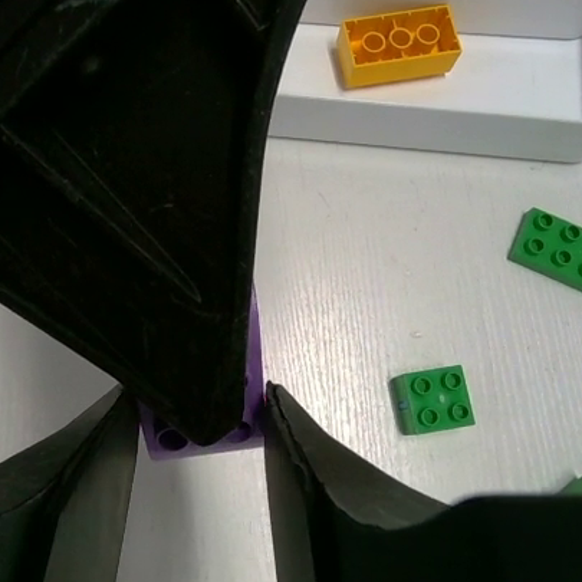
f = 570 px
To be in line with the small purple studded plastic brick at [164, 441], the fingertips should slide 0.4 in left.
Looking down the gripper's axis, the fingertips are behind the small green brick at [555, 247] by 6.1 in.
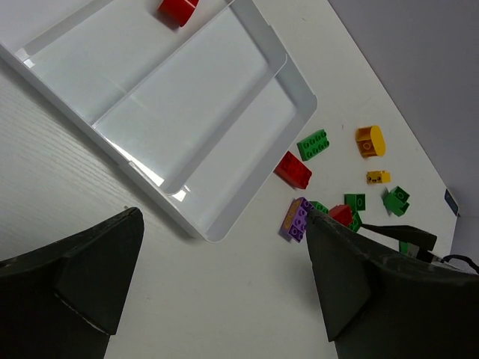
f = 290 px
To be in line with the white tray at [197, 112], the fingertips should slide 1.6 in left.
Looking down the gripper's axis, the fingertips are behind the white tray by 8.5 in.
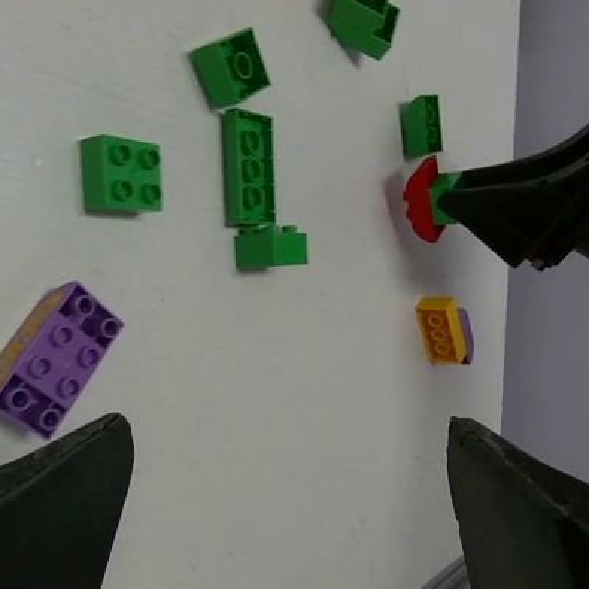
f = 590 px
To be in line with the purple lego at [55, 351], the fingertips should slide 4.0 in left.
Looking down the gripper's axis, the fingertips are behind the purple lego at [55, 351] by 3.1 in.
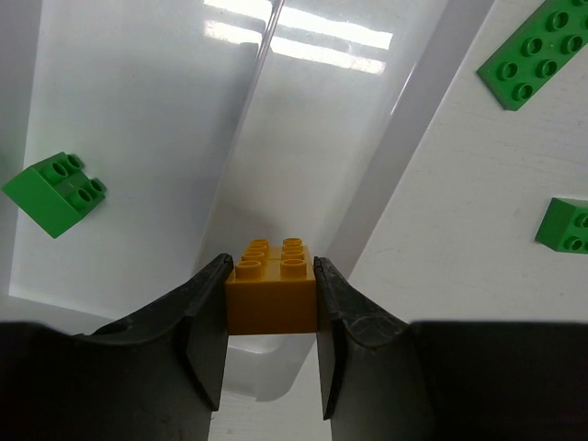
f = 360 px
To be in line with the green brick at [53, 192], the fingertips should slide 4.1 in left.
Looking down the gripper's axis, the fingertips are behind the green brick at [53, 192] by 1.3 in.
